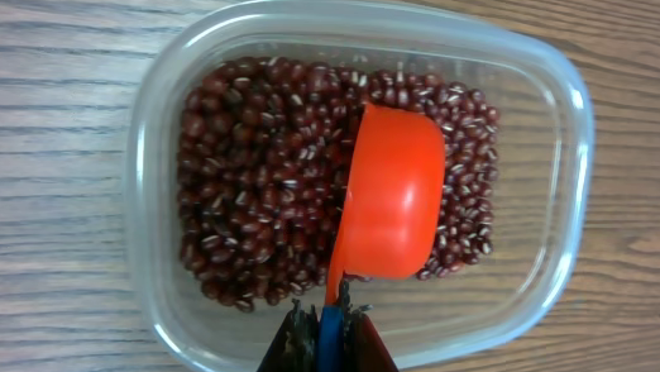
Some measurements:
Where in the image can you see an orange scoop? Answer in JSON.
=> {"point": [385, 192]}
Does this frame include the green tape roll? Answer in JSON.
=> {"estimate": false}
